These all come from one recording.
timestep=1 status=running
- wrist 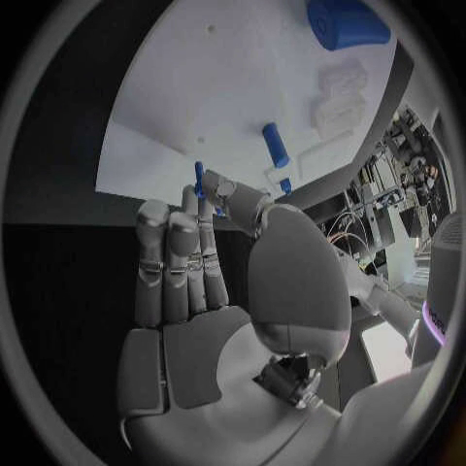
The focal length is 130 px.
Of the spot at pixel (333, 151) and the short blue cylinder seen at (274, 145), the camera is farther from the spot at pixel (333, 151).
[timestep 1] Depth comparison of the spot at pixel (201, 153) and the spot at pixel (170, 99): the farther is the spot at pixel (201, 153).
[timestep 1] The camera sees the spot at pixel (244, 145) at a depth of 15.3 cm.
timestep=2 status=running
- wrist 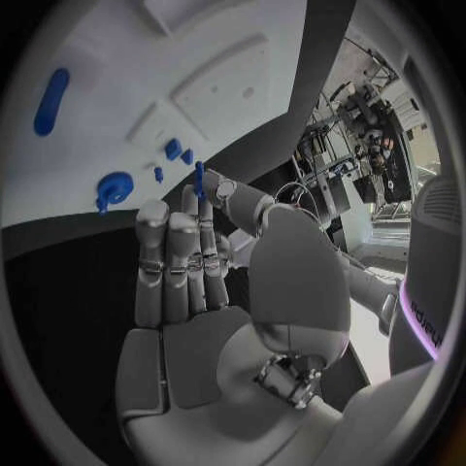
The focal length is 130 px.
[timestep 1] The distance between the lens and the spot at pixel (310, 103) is 10.3 cm.
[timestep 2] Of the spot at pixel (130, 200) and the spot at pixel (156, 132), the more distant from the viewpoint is the spot at pixel (130, 200).
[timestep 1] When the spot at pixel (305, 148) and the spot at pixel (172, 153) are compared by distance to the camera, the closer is the spot at pixel (172, 153).
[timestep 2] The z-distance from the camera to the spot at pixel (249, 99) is 15.3 cm.
